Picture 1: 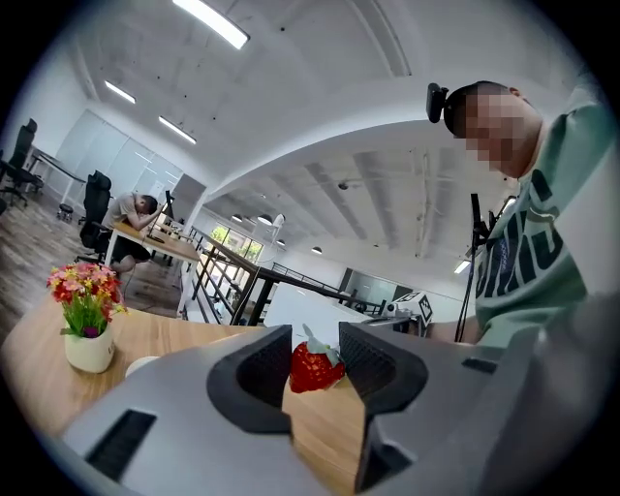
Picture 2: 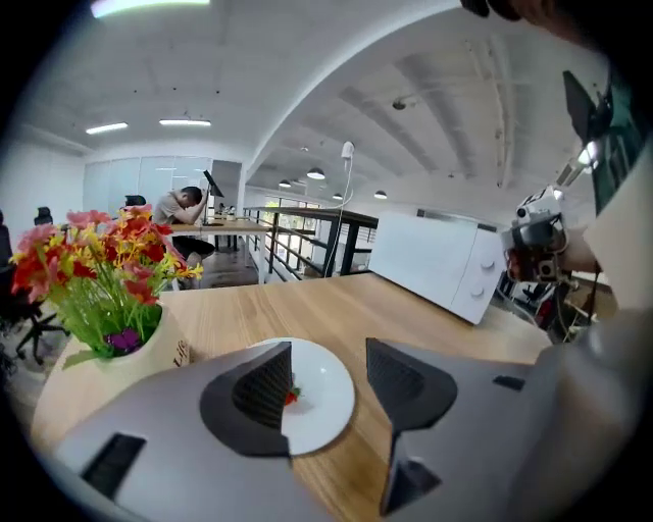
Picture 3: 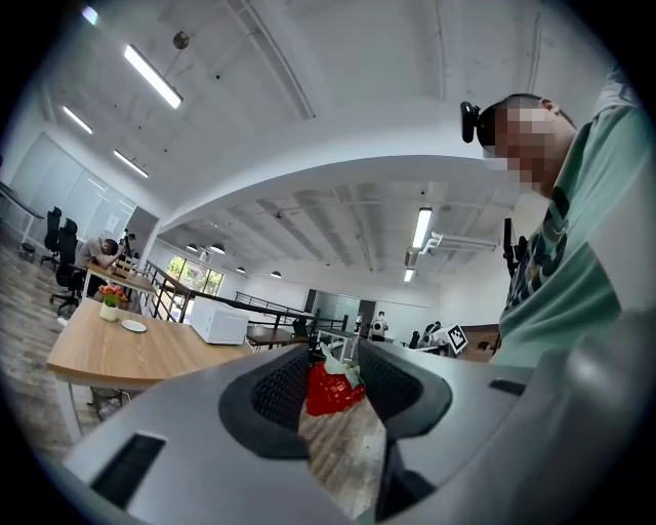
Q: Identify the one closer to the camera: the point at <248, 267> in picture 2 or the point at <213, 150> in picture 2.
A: The point at <248, 267> in picture 2
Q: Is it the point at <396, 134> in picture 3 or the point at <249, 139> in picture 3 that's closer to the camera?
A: The point at <396, 134> in picture 3
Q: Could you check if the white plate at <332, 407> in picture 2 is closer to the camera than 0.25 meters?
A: Yes
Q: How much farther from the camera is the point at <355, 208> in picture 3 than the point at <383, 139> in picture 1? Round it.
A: 2.3 meters
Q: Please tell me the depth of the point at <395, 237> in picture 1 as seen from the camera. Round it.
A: 5.1 meters
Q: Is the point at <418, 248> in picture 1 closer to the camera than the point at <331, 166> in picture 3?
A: No
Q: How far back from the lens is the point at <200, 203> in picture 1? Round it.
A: 3.8 meters
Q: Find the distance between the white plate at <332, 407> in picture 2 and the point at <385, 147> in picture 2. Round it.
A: 5.7 meters
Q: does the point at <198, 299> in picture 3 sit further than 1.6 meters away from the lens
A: No
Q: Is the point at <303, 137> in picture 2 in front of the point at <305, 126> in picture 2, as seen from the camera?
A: No
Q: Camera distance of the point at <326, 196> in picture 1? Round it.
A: 4.4 meters
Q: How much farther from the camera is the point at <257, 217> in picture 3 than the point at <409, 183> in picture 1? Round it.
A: 2.3 meters
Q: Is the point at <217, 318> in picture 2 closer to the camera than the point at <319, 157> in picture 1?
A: Yes
